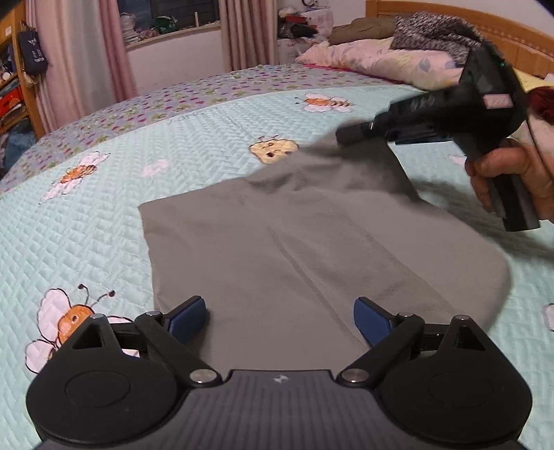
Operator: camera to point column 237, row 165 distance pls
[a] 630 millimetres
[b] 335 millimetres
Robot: [b] 335 millimetres
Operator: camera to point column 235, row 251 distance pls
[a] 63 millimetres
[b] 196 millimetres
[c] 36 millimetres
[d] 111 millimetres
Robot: [b] 196 millimetres
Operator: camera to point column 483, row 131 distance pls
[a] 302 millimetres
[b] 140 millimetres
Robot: [b] 140 millimetres
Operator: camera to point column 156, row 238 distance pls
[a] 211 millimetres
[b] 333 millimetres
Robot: [a] 211 millimetres
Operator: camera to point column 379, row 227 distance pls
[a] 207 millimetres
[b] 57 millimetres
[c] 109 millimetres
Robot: [a] 207 millimetres
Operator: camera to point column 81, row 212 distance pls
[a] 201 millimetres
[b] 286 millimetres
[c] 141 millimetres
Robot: [b] 286 millimetres
